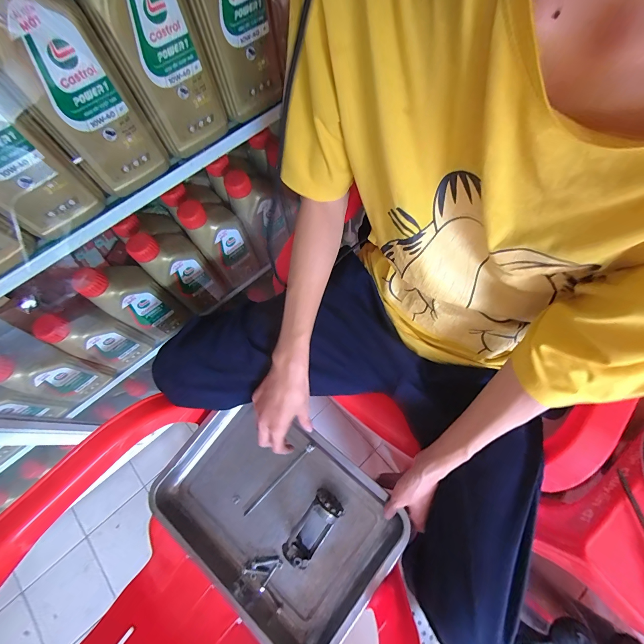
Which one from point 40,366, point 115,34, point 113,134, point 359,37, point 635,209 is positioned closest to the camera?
point 635,209

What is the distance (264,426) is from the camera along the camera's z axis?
1.484 feet

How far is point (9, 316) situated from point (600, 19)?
918 mm

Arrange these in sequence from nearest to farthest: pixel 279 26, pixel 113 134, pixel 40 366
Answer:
pixel 113 134 → pixel 279 26 → pixel 40 366

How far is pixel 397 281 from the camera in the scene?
0.466 m

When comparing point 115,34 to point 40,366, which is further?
point 40,366

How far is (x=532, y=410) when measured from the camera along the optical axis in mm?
346

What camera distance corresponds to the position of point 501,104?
7.38 inches

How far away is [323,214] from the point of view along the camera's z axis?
41.9 cm

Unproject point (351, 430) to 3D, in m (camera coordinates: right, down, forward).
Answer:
(0.097, 0.353, 1.005)

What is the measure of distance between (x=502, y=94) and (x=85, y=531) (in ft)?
4.509

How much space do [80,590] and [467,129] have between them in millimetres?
1392

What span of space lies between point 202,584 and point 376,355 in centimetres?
53.7

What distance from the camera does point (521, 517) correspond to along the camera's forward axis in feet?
1.269

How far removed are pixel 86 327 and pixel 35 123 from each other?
13.28 inches

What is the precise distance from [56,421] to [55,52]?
2.164ft

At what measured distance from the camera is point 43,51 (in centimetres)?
27.0

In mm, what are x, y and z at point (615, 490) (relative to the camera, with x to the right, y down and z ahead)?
(445, 256, 468)

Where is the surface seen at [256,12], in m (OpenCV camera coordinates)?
(-0.076, -0.358, 0.358)

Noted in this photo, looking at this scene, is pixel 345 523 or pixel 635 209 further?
pixel 345 523

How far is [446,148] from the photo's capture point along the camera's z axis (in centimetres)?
25.9

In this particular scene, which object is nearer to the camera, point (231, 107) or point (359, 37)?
point (359, 37)

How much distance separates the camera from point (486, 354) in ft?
1.452
